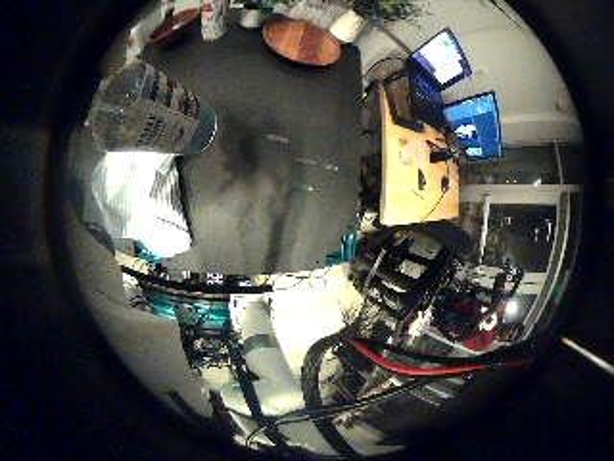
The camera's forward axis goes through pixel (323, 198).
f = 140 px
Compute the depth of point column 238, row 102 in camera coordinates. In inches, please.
10
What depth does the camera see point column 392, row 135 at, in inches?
21
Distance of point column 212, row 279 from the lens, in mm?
333
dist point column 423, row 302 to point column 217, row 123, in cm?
114
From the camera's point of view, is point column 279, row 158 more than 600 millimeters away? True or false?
False.
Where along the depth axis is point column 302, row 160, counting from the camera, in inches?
14
